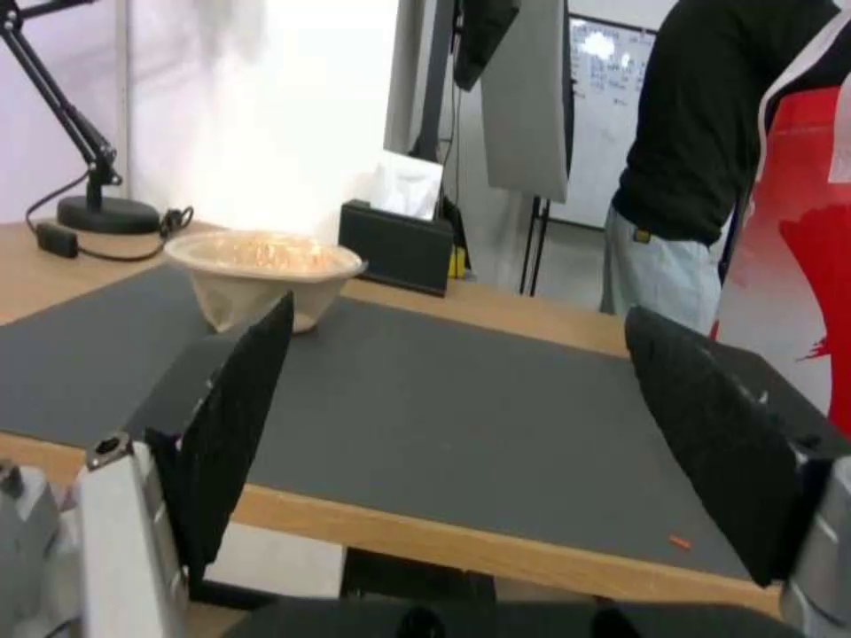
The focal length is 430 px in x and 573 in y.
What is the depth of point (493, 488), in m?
0.326
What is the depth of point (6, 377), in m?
0.317
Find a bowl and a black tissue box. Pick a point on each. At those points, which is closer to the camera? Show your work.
Bowl: pixel (244, 271), depth ~ 40.1 cm
Black tissue box: pixel (406, 251), depth ~ 74.4 cm
Depths: 40.1 < 74.4
Closer: bowl
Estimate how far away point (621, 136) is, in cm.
266.3
